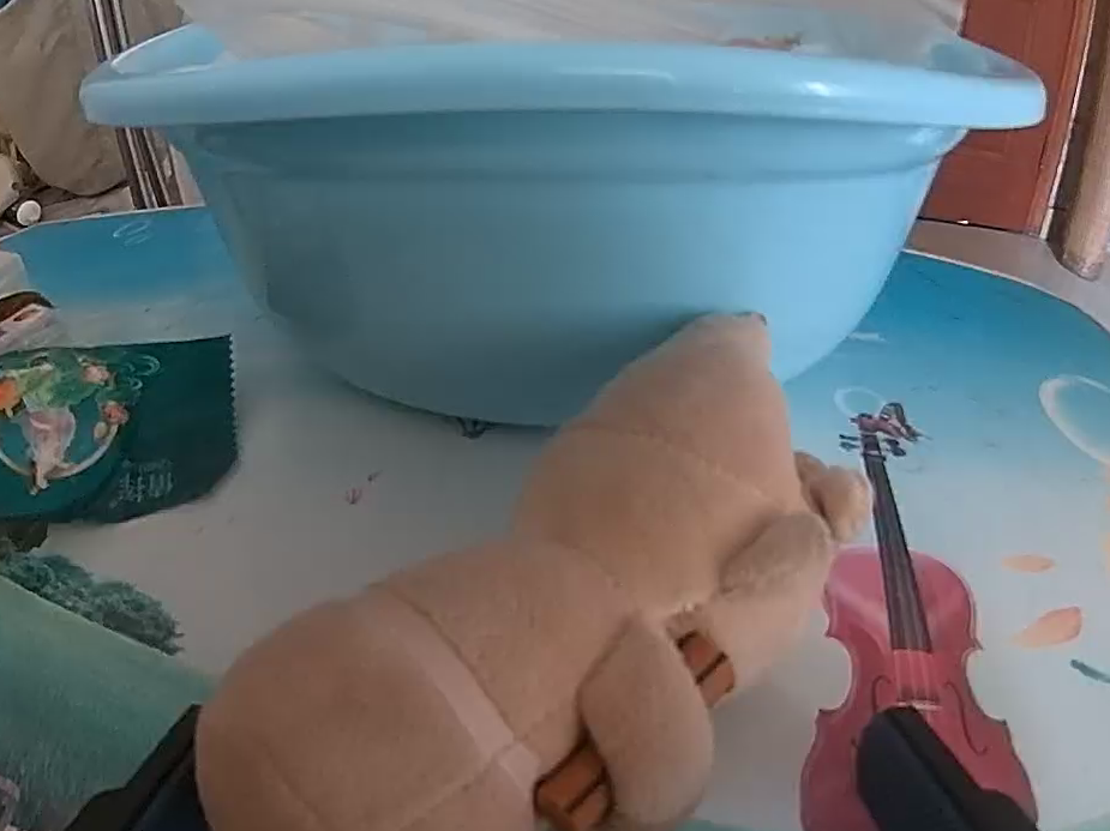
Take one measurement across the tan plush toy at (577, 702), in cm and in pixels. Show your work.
Physical size ~ 4.2 cm
Opposite edges: (464, 550), (671, 827)
Apparent size = sqrt((671 - 464)**2 + (827 - 550)**2) = 346 px
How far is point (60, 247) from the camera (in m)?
0.303
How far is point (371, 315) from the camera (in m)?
0.144
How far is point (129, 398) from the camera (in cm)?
16.4
